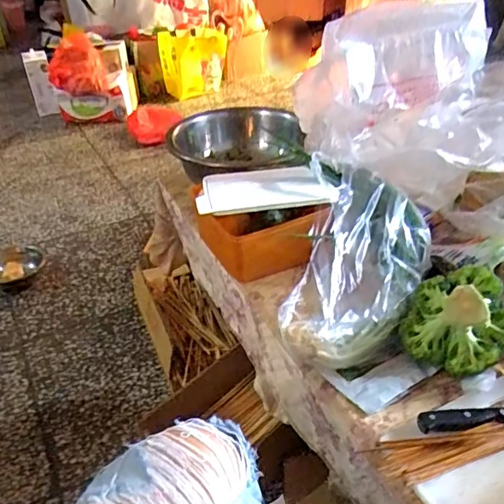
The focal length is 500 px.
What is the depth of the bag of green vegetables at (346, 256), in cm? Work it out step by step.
Endpoints: (396, 189), (317, 365)
True size ≈ 27.0 cm
Size in the image = √((396 − 317)² + (365 − 189)²) = 193 px
Distance from the camera = focal length × true size / size in the image = 500 × 27.0 / 193 = 69.9 cm
